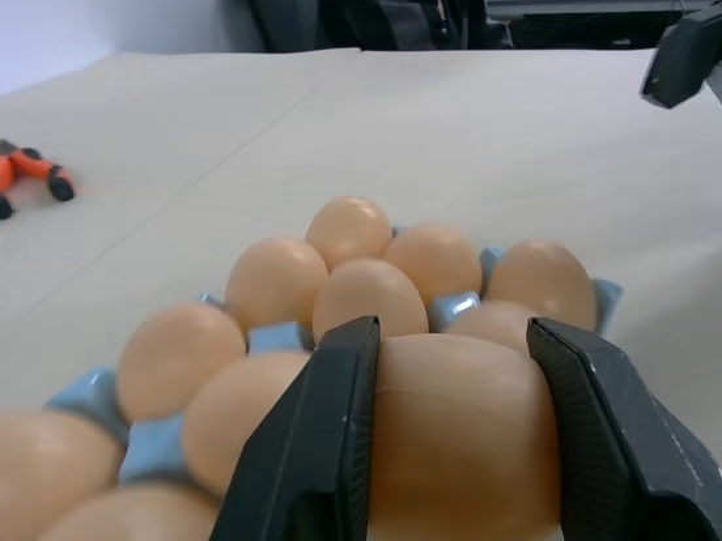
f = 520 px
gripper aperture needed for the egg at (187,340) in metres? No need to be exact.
0.04

